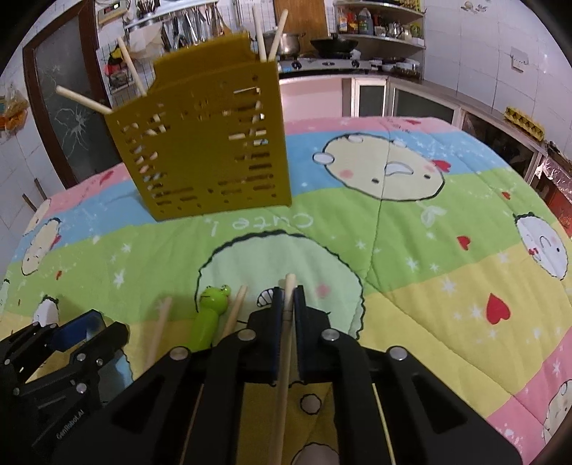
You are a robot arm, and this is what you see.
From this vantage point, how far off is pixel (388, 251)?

151 mm

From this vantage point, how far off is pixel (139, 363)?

107 mm

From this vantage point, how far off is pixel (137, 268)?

164 mm

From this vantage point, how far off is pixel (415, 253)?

145 mm

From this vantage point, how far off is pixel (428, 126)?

305 mm

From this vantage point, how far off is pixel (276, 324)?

88 mm

